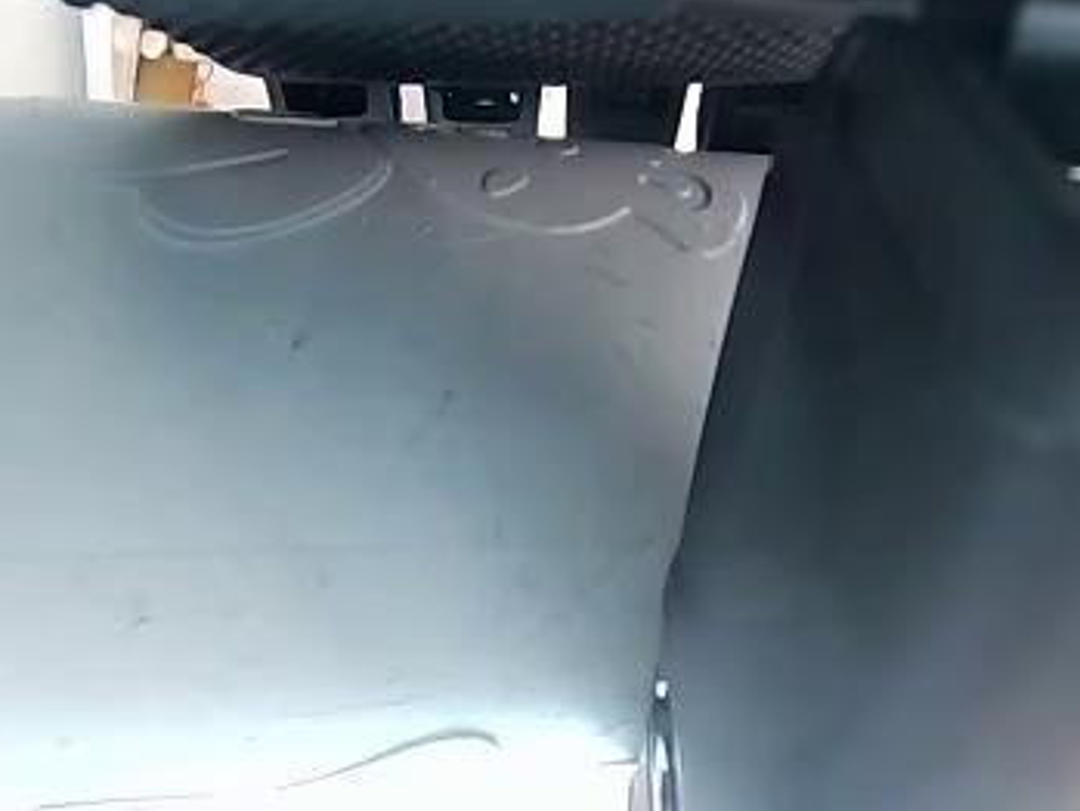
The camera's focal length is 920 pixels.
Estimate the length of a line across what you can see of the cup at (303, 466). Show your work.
Actual span ≈ 6.0 cm
Edge pixels: (278, 787), (330, 126)
Span in pixels = sqrt((330 - 278)^2 + (787 - 126)^2) = 663 px
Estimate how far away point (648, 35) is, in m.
0.070
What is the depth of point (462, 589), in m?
0.076
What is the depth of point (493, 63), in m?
0.079
